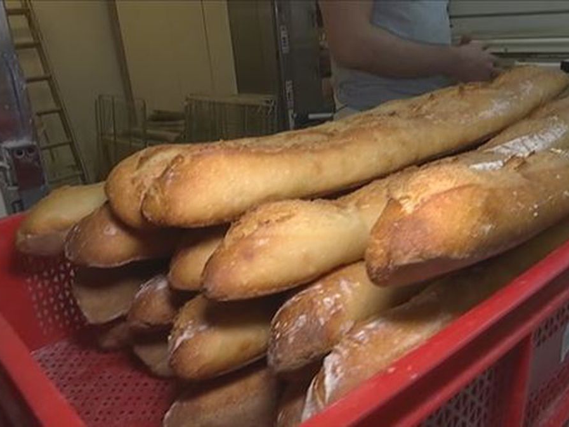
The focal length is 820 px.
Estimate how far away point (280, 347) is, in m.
0.70
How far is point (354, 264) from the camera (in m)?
0.77
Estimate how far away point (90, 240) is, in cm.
84.4
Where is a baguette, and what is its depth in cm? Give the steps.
Position in the image: (341, 150)
Edges: (143, 207), (566, 85)
Span in pixels = sqrt((566 - 143)**2 + (207 - 85)**2) = 440 px
Actual span ~ 46.0 cm
Depth = focal length * actual span / span in pixels = 820 * 46.0 / 440 = 85.7 cm
